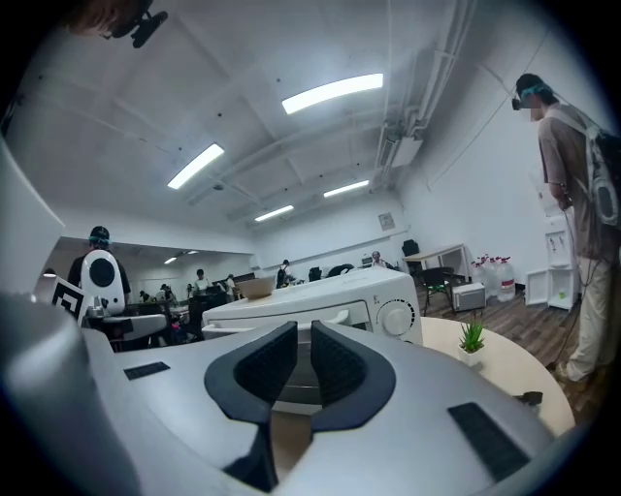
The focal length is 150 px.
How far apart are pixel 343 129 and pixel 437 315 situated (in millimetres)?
3374

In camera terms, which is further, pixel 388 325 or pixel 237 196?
pixel 237 196

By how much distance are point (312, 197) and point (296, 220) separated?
3.215ft

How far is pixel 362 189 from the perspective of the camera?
4244 mm

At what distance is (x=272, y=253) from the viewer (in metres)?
5.042

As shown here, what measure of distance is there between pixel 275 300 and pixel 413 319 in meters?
0.226

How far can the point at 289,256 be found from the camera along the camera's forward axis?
16.025 feet

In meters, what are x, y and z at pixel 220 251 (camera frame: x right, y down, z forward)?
(-2.469, 0.051, 3.808)

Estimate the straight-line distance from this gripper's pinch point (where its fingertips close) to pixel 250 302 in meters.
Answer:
0.238

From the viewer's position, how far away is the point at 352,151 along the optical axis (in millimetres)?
2906

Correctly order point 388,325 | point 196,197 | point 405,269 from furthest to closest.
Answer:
point 405,269 > point 196,197 > point 388,325

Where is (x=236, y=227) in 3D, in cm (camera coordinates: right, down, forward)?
(-236.9, -74.4, 454.9)

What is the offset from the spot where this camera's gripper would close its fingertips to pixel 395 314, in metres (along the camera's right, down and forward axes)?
(0.120, 0.031, 0.058)

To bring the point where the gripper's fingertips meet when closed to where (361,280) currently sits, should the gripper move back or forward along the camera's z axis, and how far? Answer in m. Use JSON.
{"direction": "forward", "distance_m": 0.130}

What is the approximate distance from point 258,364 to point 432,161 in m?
3.781

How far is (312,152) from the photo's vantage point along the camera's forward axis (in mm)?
2806

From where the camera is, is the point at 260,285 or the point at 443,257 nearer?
the point at 260,285

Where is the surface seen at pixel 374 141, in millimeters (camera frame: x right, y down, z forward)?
(1456, -2376, 2640)

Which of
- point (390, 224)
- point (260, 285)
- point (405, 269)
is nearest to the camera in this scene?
point (260, 285)

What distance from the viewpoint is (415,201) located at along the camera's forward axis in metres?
3.298

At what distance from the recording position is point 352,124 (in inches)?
83.55

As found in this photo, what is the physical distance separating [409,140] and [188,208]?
5.130m

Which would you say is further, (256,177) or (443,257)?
(256,177)

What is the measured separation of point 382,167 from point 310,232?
282.3 cm

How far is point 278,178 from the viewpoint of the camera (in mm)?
3439

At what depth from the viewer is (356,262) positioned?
14.347ft

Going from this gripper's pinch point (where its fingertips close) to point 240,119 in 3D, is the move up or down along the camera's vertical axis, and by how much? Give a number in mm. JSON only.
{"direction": "up", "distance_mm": 2157}
